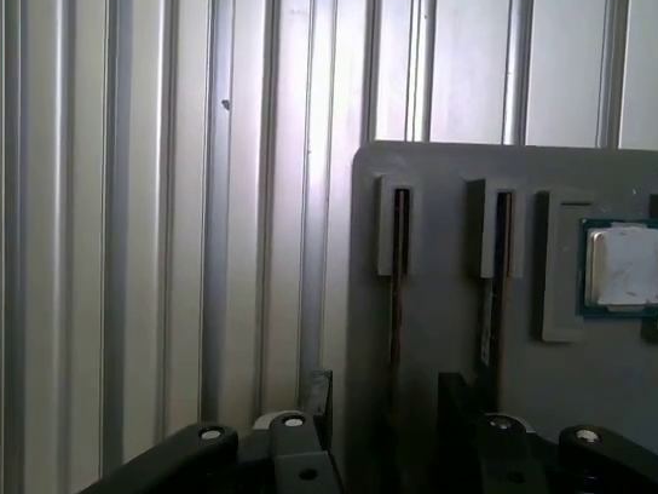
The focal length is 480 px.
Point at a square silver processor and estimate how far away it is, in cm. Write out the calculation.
Location: (627, 256)
Opposite edges: (626, 309), (629, 223)
Span in pixels = √((629 - 626)² + (309 - 223)²) = 86 px
True span ≈ 3.2 cm
Depth = focal length · true span / span in pixels = 480 · 3.2 / 86 = 17.9 cm
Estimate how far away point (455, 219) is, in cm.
18.4
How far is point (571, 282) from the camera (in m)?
0.180
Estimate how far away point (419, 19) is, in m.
0.189
